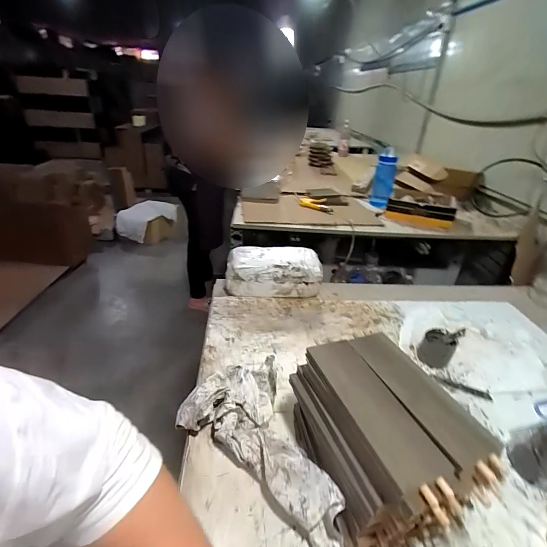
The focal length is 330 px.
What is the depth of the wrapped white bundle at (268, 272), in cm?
89.9
